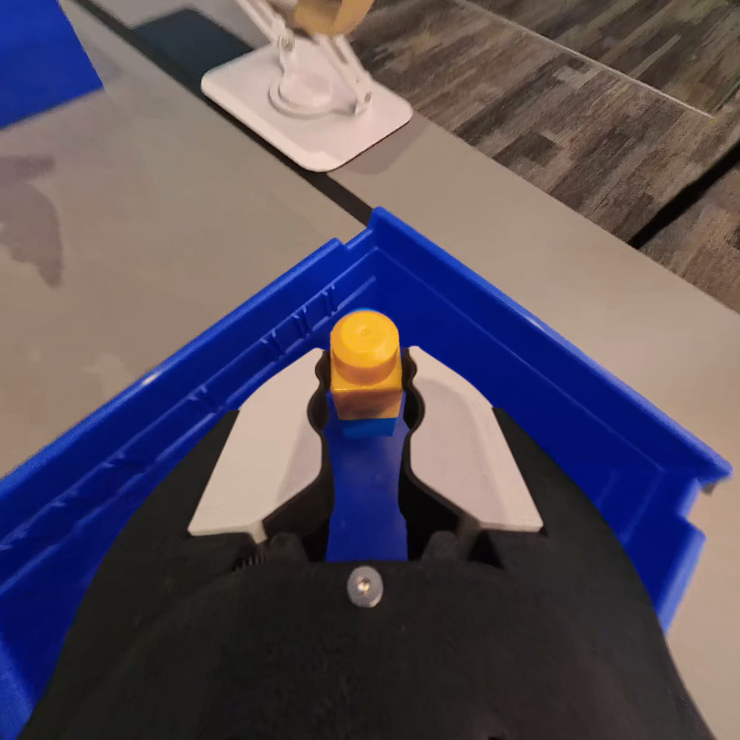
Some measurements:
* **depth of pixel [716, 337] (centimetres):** 28.2
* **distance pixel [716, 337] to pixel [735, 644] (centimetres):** 23.5
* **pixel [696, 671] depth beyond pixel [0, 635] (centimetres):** 4.7
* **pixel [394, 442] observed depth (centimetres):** 23.1
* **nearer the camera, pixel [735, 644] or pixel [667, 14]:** pixel [735, 644]
